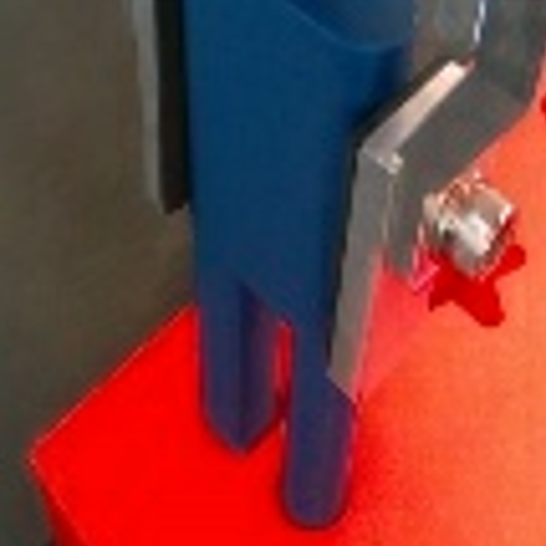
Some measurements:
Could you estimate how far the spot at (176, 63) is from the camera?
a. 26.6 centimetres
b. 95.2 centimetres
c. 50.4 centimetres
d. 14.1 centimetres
d.

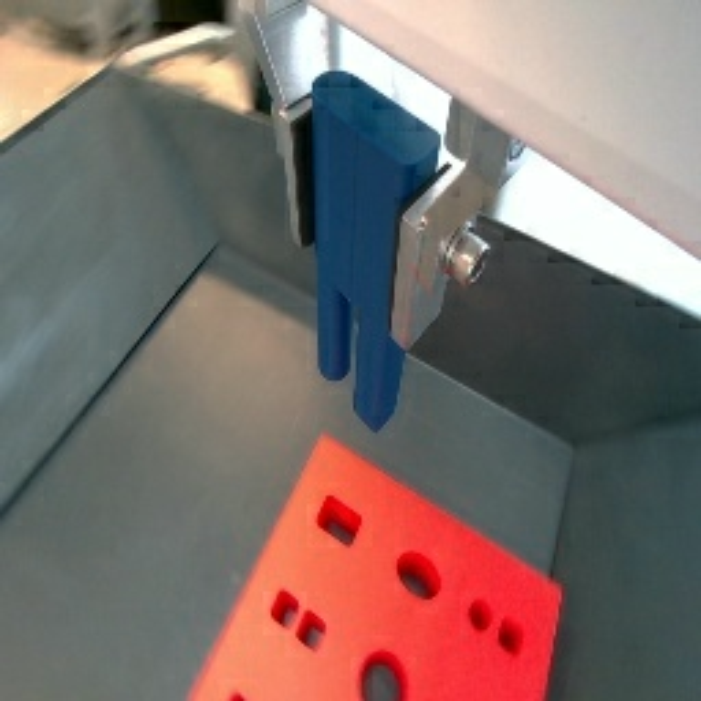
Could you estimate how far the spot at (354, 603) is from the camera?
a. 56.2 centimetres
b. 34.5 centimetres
b.

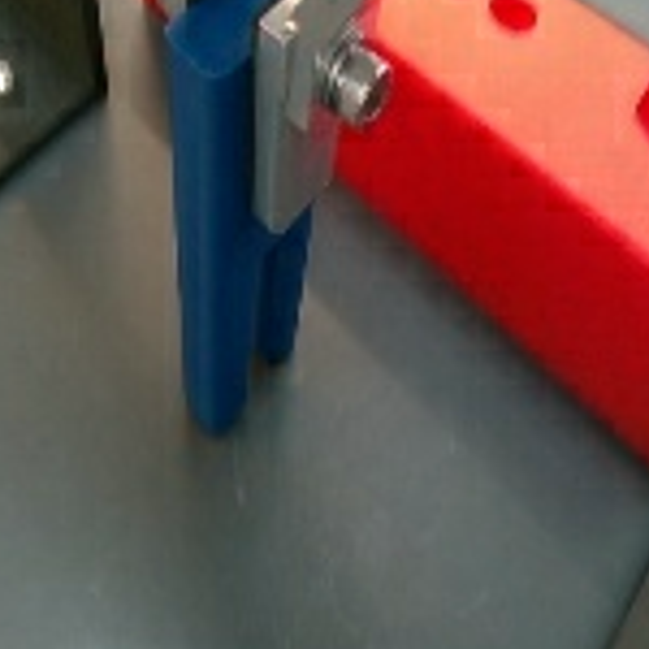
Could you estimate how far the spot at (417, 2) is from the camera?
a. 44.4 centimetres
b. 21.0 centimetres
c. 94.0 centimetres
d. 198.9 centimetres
b.

